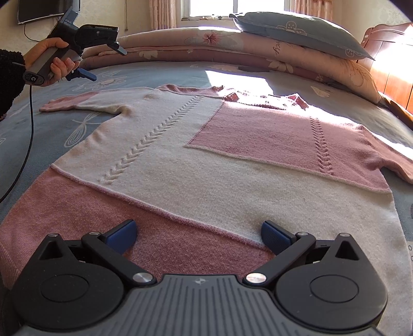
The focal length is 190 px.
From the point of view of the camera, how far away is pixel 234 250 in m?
0.132

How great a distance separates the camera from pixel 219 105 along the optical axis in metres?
0.350

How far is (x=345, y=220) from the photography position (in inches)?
5.69

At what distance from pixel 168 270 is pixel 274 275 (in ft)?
0.281

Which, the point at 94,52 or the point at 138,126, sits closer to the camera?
the point at 138,126

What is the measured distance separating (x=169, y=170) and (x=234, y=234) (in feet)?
0.316

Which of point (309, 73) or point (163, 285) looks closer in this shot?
point (163, 285)

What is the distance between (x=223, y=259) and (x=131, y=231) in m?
0.069

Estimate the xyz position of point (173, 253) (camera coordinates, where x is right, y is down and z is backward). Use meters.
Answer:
(-0.020, 0.055, -0.132)

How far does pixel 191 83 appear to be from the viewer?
19.14 inches

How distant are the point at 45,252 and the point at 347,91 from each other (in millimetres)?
1110

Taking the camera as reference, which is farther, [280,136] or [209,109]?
[209,109]

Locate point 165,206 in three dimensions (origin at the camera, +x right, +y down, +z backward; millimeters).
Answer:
(-30, 25, -163)

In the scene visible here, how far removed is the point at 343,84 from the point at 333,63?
0.116 m

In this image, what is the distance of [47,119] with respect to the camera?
36.2cm

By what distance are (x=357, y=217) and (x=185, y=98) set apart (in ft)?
1.208

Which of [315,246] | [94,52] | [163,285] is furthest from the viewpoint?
[94,52]

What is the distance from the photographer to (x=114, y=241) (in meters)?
0.099

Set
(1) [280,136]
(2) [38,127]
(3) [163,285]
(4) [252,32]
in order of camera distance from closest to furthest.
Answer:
(3) [163,285], (1) [280,136], (2) [38,127], (4) [252,32]

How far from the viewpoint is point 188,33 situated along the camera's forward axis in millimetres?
808

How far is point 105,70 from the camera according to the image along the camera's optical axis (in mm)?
826

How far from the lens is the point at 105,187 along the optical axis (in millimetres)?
178

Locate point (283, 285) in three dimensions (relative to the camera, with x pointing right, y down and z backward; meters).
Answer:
(0.027, 0.035, -0.051)
